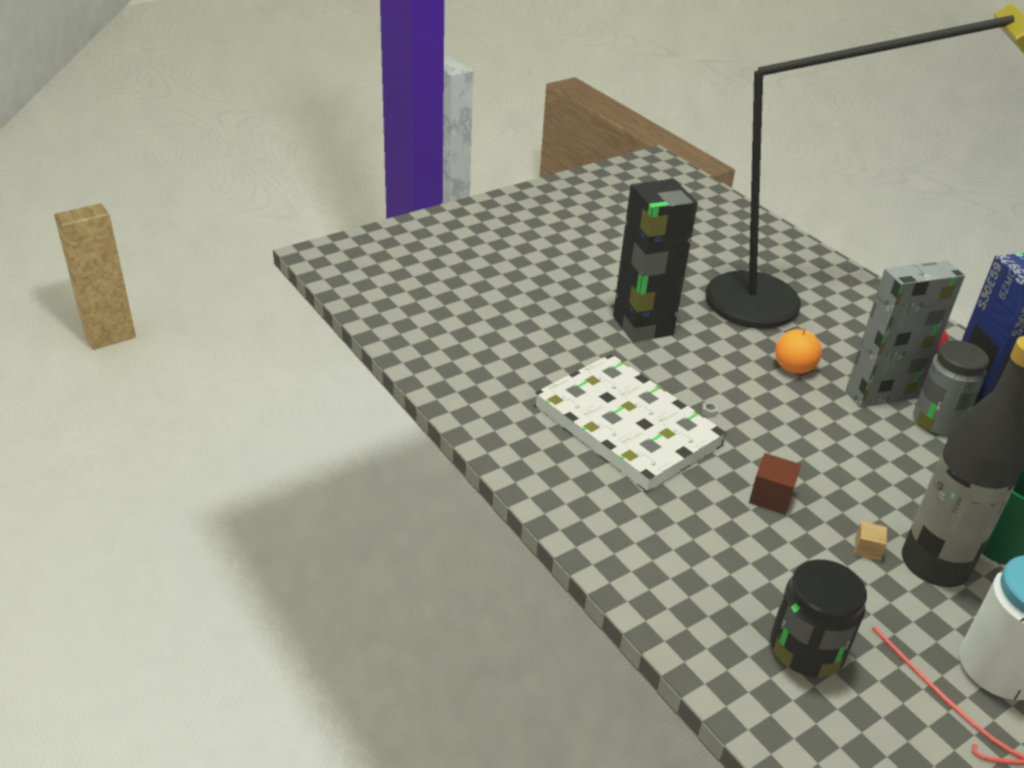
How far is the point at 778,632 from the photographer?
3.358 feet

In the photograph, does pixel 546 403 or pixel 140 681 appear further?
pixel 140 681

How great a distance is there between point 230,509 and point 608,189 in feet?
3.658

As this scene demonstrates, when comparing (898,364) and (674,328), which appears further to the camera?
(674,328)

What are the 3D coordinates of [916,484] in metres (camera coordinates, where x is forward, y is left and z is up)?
(1.254, -0.494, -0.123)

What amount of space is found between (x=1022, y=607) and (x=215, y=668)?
4.873ft

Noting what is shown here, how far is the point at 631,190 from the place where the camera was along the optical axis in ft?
4.511

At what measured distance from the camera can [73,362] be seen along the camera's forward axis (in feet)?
8.759

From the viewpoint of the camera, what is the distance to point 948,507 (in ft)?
3.504

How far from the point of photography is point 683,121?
4064mm

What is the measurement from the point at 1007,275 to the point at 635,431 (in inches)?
19.26

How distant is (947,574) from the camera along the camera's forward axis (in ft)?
3.653

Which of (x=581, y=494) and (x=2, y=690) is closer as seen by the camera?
(x=581, y=494)

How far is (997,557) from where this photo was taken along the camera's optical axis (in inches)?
45.46

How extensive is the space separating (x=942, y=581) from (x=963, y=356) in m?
0.308

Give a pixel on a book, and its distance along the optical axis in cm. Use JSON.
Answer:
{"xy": [630, 421], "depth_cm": 128.6}

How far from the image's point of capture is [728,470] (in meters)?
1.257

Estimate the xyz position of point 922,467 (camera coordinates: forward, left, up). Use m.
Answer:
(1.280, -0.512, -0.104)
